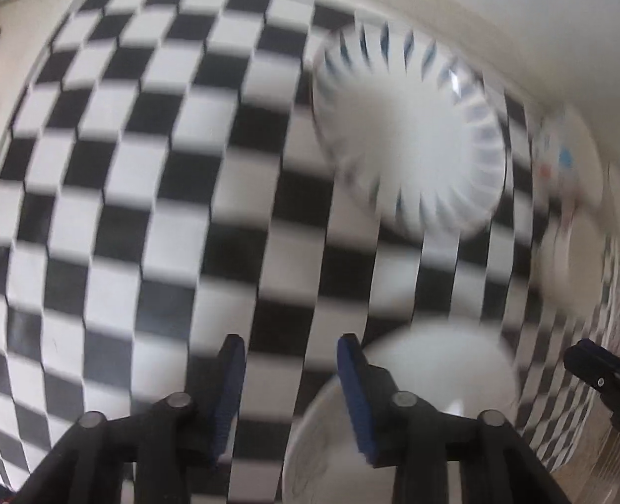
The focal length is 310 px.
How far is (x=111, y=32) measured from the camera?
6.59 inches

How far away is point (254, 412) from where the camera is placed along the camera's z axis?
0.19 m

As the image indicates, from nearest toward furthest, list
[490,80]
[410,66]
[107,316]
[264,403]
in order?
[107,316], [264,403], [410,66], [490,80]

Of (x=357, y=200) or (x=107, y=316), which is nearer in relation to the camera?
(x=107, y=316)

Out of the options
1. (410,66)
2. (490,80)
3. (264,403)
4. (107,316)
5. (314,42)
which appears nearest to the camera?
(107,316)

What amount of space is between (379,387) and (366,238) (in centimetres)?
14.3

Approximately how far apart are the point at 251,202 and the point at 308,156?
0.05 meters

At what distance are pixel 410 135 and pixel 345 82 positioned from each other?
0.07m

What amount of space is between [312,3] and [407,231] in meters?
0.23

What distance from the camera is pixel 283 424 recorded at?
0.20 metres

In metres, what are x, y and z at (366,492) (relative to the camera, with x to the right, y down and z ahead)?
(0.049, 0.189, 0.183)

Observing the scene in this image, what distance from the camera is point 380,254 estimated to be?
0.22m

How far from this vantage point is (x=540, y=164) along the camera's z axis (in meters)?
0.26

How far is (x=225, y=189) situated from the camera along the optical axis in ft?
0.63

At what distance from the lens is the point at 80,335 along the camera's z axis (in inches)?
6.31

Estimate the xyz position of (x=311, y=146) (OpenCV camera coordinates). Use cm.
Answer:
(0.2, -7.5, 20.8)

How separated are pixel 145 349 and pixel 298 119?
7.57 inches

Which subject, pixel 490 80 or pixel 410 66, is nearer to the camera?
pixel 410 66

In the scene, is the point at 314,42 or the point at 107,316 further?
the point at 314,42

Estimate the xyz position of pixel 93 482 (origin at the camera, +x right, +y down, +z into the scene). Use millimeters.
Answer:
(-45, 49, 38)

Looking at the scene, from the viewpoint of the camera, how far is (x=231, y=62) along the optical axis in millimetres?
194

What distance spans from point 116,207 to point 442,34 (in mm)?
348

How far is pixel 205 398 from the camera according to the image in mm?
75
